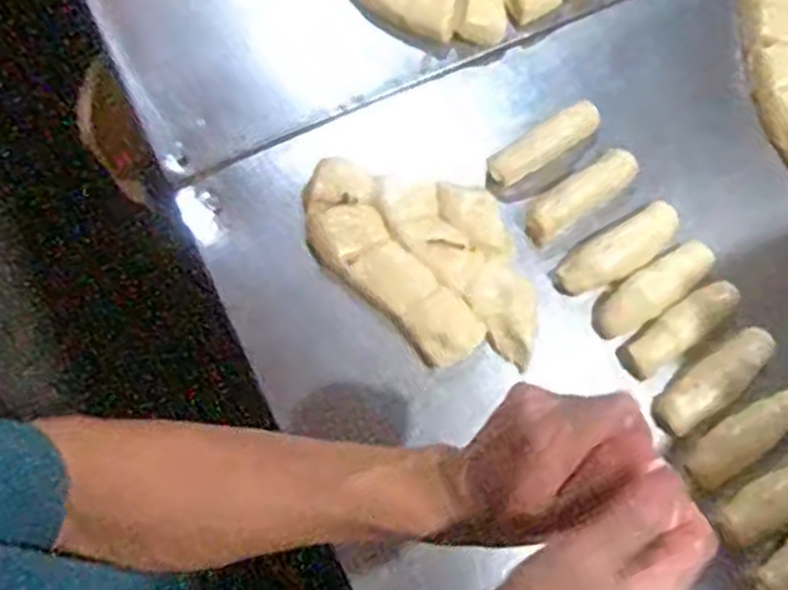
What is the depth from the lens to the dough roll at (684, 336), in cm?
63.2
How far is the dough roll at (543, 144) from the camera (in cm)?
67.7
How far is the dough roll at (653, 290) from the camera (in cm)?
63.8
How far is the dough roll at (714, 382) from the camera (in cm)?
62.1
